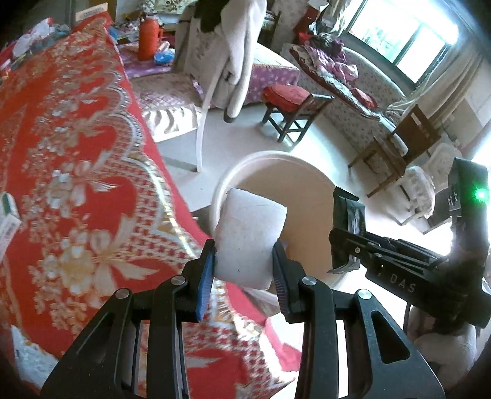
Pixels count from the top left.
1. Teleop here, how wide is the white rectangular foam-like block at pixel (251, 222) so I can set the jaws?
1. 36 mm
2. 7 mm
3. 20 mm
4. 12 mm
1
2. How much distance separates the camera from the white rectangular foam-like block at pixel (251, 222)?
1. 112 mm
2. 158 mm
1
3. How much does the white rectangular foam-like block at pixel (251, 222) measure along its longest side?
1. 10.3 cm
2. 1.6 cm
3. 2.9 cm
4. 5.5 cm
4
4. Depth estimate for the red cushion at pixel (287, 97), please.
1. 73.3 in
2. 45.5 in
2
